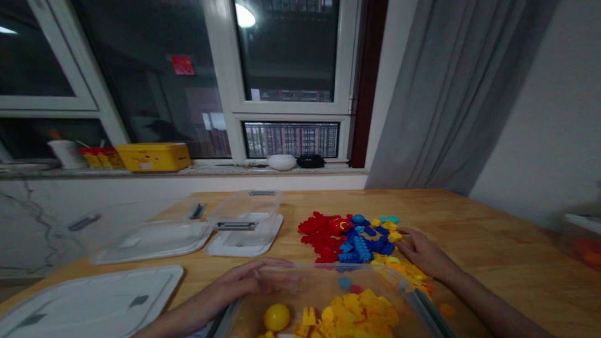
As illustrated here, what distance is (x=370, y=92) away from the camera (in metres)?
0.77

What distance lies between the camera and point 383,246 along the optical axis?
1.342 ft

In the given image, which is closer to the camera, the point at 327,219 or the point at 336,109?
the point at 327,219

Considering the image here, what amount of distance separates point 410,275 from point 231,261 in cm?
39.6

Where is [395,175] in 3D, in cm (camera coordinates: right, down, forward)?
(48.4, 4.7, 86.8)

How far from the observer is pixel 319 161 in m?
0.88

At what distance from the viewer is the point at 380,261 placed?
378mm

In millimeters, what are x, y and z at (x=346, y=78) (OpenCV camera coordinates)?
(215, -554, 854)

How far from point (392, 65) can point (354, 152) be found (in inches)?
18.29

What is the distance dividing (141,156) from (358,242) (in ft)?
3.10

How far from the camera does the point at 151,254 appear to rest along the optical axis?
45.4 centimetres

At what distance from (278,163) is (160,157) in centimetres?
49.1

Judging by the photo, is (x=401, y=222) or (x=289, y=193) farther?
(x=289, y=193)

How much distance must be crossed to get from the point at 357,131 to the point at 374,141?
10.0 cm

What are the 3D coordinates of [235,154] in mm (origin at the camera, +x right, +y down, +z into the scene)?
(-336, -98, 980)

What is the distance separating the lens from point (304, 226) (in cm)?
53.2

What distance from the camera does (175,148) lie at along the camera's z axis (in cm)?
85.5

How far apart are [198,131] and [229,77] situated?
2829mm

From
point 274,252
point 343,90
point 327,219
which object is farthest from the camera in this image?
point 343,90

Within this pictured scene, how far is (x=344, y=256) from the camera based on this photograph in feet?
1.30

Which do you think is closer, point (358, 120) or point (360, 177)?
point (358, 120)

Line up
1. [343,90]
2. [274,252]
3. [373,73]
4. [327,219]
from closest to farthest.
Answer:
[274,252]
[327,219]
[373,73]
[343,90]

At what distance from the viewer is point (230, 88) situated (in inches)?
34.22
